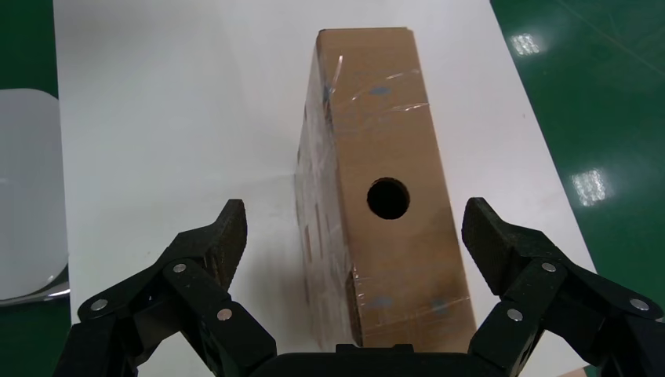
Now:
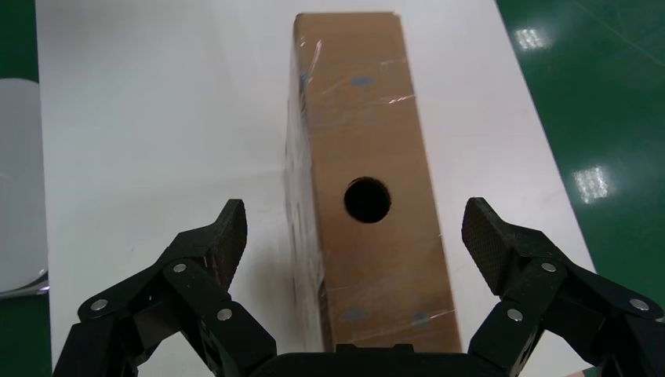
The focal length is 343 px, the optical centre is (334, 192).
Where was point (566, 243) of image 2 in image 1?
[566, 244]
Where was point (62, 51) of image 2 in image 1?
[79, 62]
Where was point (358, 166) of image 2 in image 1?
[380, 167]
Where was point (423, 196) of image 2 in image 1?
[438, 195]
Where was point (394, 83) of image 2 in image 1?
[410, 92]
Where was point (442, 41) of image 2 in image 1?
[444, 49]
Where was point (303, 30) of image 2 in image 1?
[325, 44]
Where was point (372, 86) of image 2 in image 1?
[390, 94]
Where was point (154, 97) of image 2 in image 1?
[168, 106]
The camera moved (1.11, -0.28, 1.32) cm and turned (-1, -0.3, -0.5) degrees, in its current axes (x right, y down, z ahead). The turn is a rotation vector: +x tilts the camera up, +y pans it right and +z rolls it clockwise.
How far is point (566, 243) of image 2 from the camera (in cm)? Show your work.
In image 1: (566, 244)
Lens distortion: small
With the camera's turn undone = (566, 244) rotated by (1, 0.3, 0.5) degrees = (568, 240)
Parallax in y = 240 - 243 = -3 px, too small to triangulate
Depth by eye ≈ 39.4 cm
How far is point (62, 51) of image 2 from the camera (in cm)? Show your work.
In image 1: (79, 62)
Lens distortion: small
With the camera's turn undone = (79, 62) rotated by (1, 0.3, 0.5) degrees = (81, 53)
Parallax in x = 81 - 62 = 19 px
Pixels from centre = 81 - 334 = -253 px
Depth = (focal length * move right - pixels from centre * move ahead) / parallax = (343 * 1.11 - (-253) * 1.32) / 19 = (380.73 - (-333.96)) / 19 = 714.69 / 19 = 37.6 cm
